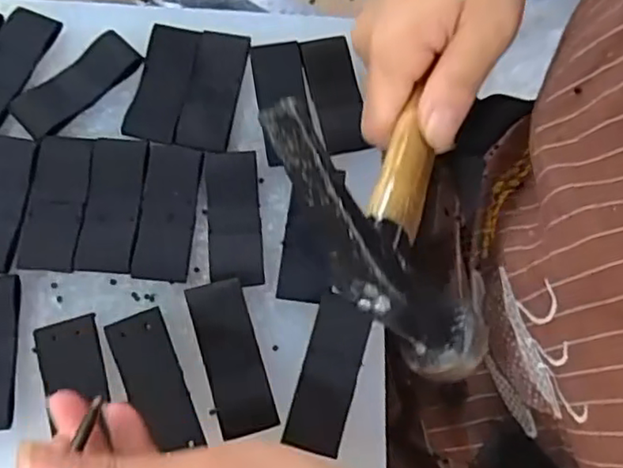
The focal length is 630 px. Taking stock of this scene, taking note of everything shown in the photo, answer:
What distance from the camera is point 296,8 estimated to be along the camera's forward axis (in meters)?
0.38

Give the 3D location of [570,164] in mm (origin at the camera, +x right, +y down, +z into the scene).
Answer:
(101, -27, 247)

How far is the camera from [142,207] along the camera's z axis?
29.9 cm

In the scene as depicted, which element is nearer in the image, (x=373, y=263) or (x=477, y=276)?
(x=373, y=263)

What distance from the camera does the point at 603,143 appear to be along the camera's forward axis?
0.784 feet

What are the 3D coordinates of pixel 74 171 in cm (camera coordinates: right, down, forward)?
(-11.3, -3.0, 30.0)

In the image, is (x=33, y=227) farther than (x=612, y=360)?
Yes

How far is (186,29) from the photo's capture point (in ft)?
1.09

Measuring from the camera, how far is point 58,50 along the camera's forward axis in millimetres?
324

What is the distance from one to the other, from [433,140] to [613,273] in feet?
0.28

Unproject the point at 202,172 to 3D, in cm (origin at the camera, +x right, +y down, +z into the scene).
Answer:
(-5.2, -3.0, 30.5)

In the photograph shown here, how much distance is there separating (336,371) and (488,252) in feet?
0.32

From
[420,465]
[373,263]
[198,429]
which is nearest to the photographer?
[373,263]

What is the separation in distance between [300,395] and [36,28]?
23.1 centimetres

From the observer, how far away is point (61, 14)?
0.33 m

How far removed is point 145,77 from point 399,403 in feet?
0.76

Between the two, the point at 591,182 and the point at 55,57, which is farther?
the point at 55,57

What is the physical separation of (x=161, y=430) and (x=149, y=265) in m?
0.07

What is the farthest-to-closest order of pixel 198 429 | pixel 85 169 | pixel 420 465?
pixel 420 465
pixel 85 169
pixel 198 429

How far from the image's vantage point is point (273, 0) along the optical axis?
382mm

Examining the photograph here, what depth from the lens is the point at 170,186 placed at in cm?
30.2

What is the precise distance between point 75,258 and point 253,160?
0.09 m

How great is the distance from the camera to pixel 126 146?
306 millimetres
